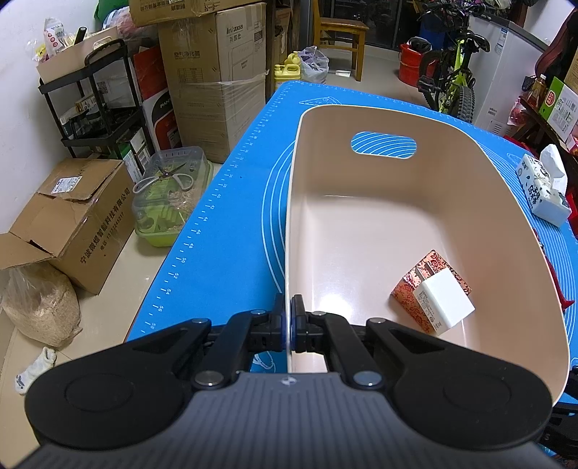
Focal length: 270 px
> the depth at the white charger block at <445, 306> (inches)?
The camera is 7.2 in from the white charger block at <445, 306>.
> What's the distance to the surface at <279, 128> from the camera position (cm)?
43.4 cm or so.
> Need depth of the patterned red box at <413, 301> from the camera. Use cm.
The camera is 22.5 cm from the patterned red box at <413, 301>.
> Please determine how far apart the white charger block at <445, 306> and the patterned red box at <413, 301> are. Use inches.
Best guess: 1.7 in.
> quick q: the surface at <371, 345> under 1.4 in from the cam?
no
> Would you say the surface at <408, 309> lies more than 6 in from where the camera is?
yes
